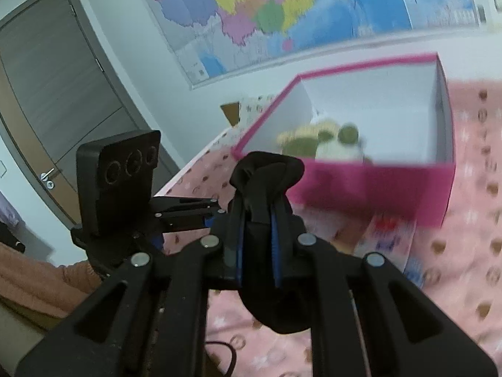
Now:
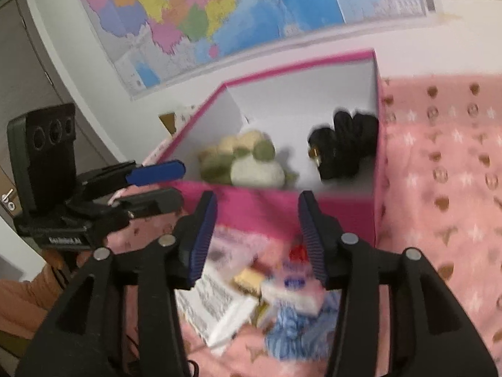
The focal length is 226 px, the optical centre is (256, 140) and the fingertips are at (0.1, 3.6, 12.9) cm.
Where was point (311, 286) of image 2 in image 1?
[398, 249]
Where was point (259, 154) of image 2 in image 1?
[346, 137]
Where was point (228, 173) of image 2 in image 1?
[313, 154]
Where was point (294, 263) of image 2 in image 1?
[381, 230]
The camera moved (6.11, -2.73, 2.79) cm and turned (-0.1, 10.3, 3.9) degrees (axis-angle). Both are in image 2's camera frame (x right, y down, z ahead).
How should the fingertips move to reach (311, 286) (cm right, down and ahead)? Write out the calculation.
In image 1: (398, 249)
Lens distortion: large, but it mostly cancels out here
Without the rotation = (398, 249) rotated by (0.1, -10.3, -3.9) degrees = (353, 231)
Shift in y = 231 - 286 = -55 px
Pixels from centre = 231 - 140 = 91 px
Depth = (focal length · move down - pixels from centre · move ahead) / shift = (226 · (-2.73) - 91 · 2.79) / (-55) = (-616.98 - 253.89) / (-55) = -870.87 / (-55) = 15.8 cm
Right of the camera ≈ 4.7 cm
Down from the camera ≈ 12.4 cm
From the fingertips = (right, down, depth) - fingertips = (4.7, 12.4, 15.8) - (0.1, 3.6, 12.9) = (4.6, 8.8, 2.9) cm
Between the fingers? no
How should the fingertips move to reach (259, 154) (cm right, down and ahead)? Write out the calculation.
In image 1: (346, 137)
Lens distortion: too large to triangulate
Estimated depth ≈ 27.4 cm
Right of the camera = (x - centre x) · depth / focal length = (259 - 256) · 27.4 / 226 = 0.4 cm
Down from the camera = (y - centre y) · depth / focal length = (154 - 140) · 27.4 / 226 = 1.7 cm
From the fingertips = (right, down, depth) - fingertips = (0.4, 1.7, 27.4) - (0.1, 3.6, 12.9) = (0.3, -1.9, 14.5) cm
Between the fingers? no
